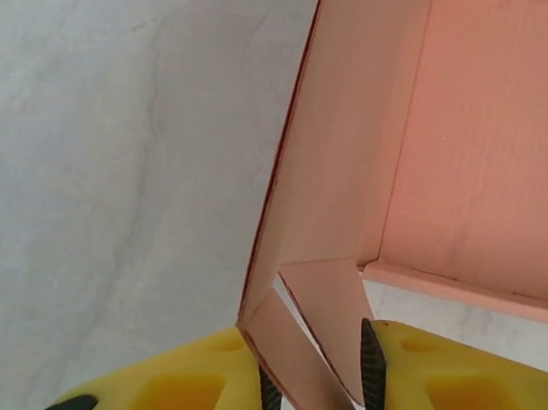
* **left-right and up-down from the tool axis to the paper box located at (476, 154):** 7cm to the right, 2cm down
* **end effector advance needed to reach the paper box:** 13cm
